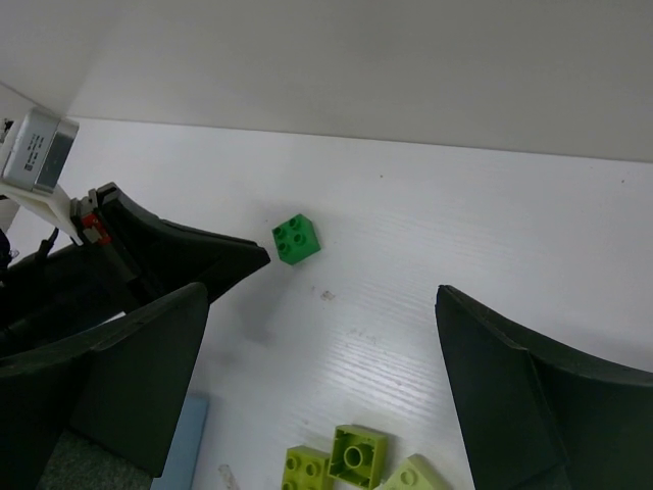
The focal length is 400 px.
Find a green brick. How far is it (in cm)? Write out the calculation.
Position in the image: (307, 463)
Endpoints: (285, 468), (328, 468)
Span in the image = 328 - 285 = 43 px
Real span: about 3.1 cm
Distance = focal length * real span / span in the image = 400 * 3.1 / 43 = 28.8 cm
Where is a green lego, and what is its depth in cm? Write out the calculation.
Position in the image: (359, 448)
Endpoints: (331, 452), (383, 462)
Span in the image = sqrt((383 - 331)^2 + (462 - 452)^2) = 53 px
Real span: about 3.5 cm
Distance = focal length * real span / span in the image = 400 * 3.5 / 53 = 26.4 cm
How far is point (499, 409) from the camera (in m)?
0.091
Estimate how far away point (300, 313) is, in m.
0.338
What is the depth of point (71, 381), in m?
0.074
